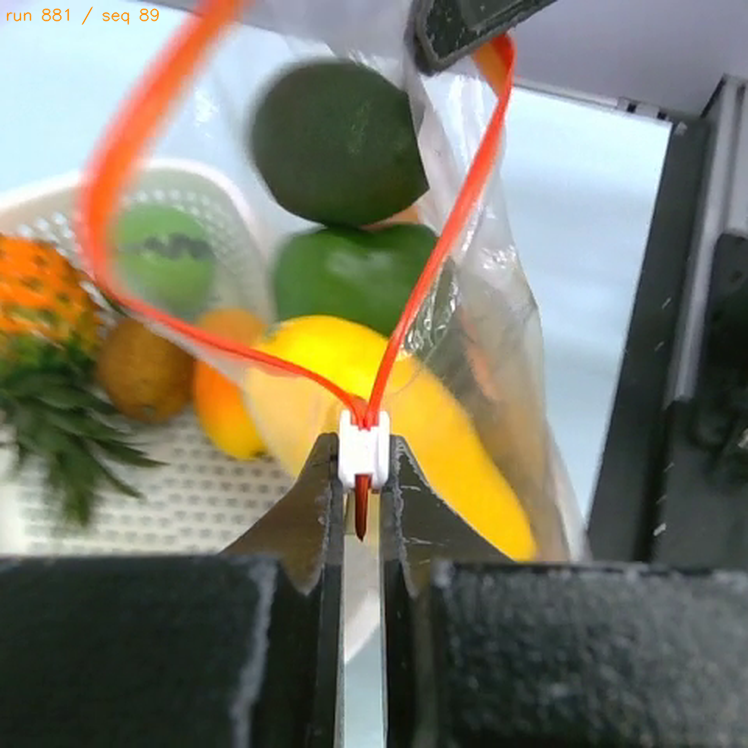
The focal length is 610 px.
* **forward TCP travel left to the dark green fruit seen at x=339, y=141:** 12.2cm
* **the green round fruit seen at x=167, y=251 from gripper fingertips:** 29.5cm
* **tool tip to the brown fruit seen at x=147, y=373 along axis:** 15.2cm
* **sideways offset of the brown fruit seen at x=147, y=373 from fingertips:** 13.2cm left
